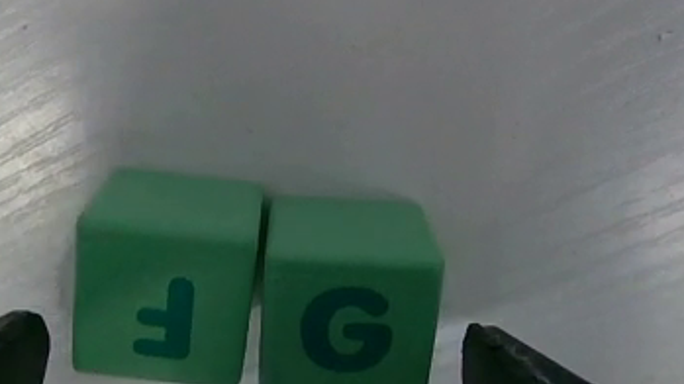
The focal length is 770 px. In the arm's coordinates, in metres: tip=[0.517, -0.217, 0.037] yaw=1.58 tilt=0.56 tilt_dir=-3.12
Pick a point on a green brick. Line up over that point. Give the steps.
Green brick: at (165, 241)
Spot straight below the gripper: (249, 336)
Gap right in the image ≈ -0.013 m
Gap up in the image ≈ 0.025 m
Image right, in the arm's axes = (cos(yaw), sin(yaw)) = (cos(1.58), sin(1.58)) = (-0.009, 1.000)
Image up, in the arm's axes = (-sin(yaw), cos(yaw)) = (-1.000, -0.009)
Move = gap right × image right + gap up × image up = -0.013 × (-0.009, 1.000) + 0.025 × (-1.000, -0.009) = (-0.025, -0.013) m
Goal = tip + move = (0.517, -0.217) + (-0.025, -0.013) = (0.492, -0.230) m
Distance to move = √((-0.025)² + (-0.013)²) = 0.028 m
Lined up before the move (within 0.02 m)? 0.028 ≥ 0.02, so no
